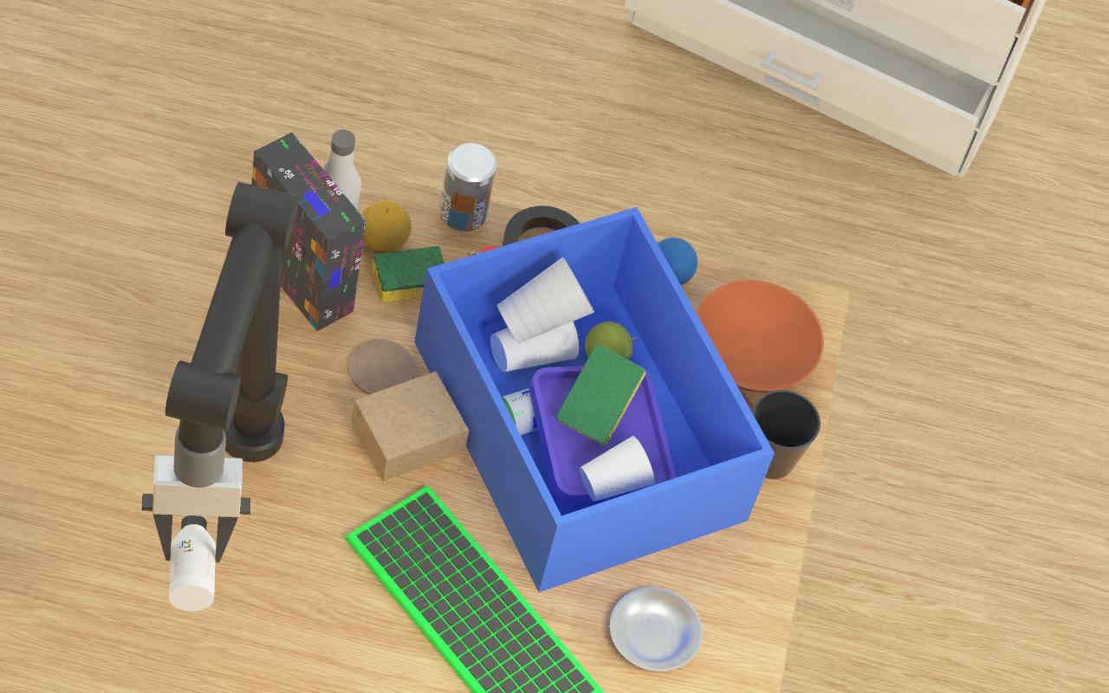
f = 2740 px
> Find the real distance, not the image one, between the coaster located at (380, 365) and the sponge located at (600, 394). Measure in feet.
1 foot
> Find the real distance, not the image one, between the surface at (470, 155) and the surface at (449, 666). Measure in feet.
2 feet
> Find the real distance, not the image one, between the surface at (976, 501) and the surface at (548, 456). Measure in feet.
4 feet
